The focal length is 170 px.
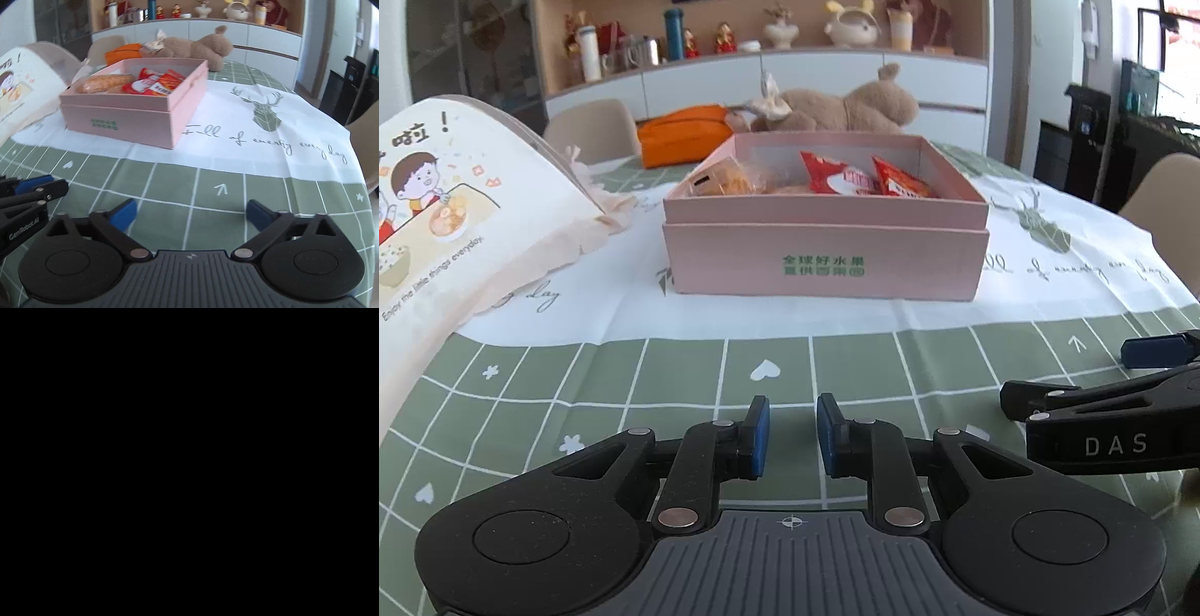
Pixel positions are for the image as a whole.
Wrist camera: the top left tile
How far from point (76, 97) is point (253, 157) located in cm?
24.1

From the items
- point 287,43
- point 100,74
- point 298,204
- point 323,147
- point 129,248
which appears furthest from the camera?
point 287,43

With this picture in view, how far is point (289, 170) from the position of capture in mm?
186

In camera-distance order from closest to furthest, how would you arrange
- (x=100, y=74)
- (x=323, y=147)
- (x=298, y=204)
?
(x=298, y=204), (x=323, y=147), (x=100, y=74)

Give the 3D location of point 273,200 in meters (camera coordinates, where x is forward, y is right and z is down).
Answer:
(0.158, 0.081, 0.040)

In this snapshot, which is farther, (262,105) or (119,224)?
(262,105)

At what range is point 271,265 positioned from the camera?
0.154ft

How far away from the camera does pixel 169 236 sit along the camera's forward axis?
134 millimetres

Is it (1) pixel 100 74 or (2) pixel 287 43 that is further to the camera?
(2) pixel 287 43

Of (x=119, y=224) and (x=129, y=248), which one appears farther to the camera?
(x=119, y=224)

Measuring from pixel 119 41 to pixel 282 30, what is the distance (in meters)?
1.182

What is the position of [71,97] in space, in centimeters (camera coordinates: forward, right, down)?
(19.2, -16.7, -8.6)

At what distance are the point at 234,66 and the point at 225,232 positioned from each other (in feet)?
1.758

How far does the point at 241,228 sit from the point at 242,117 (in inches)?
7.14

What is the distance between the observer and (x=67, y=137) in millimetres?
232

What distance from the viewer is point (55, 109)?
30.5 cm

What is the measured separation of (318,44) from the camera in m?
1.796

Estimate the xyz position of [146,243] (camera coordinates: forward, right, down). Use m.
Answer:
(0.128, -0.037, 0.068)

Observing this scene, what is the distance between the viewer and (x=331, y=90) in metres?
1.440

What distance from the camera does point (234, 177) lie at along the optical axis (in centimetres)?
18.0

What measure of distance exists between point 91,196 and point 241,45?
4.202ft

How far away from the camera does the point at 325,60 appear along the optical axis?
1.866 metres

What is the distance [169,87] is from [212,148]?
0.112 metres
